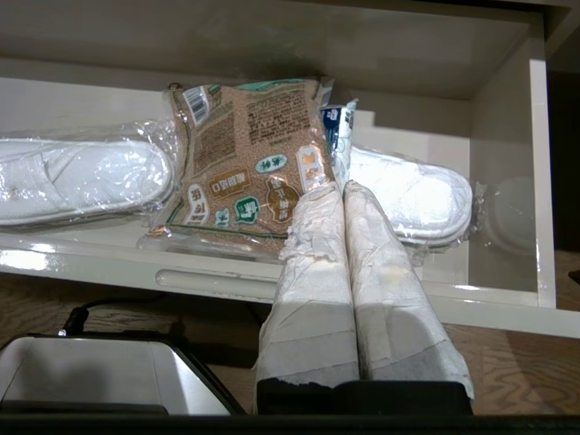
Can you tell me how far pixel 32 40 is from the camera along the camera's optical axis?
527 millimetres

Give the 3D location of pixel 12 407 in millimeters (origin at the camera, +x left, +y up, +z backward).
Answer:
(413, -283, -585)

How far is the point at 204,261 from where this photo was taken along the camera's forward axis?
303 millimetres

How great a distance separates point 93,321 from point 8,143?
1.622 feet

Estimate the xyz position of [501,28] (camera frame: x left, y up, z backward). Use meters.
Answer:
(-0.218, 0.195, -0.386)

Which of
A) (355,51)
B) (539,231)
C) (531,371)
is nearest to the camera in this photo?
(539,231)

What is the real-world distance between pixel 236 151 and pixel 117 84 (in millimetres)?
239

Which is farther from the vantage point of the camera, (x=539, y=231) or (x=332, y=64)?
(x=332, y=64)

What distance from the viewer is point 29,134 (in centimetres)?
51.7

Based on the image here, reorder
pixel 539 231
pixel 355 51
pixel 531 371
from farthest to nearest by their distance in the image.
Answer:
pixel 531 371 → pixel 355 51 → pixel 539 231

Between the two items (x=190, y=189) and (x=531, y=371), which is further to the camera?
(x=531, y=371)

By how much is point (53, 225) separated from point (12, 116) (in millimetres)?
179

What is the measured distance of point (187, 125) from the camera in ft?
1.72

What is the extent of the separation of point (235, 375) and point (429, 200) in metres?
0.58

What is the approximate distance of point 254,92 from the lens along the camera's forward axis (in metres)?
0.47

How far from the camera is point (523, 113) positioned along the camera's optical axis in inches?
14.32

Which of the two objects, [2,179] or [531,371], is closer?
[2,179]

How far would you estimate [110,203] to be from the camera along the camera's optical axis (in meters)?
0.47

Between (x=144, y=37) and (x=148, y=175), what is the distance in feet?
0.56

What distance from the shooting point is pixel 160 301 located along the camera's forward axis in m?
0.87

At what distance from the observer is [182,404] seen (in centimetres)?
57.1

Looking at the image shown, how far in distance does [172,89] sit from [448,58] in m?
0.36

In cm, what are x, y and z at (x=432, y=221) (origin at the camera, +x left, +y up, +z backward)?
(-16.4, -0.5, -43.9)
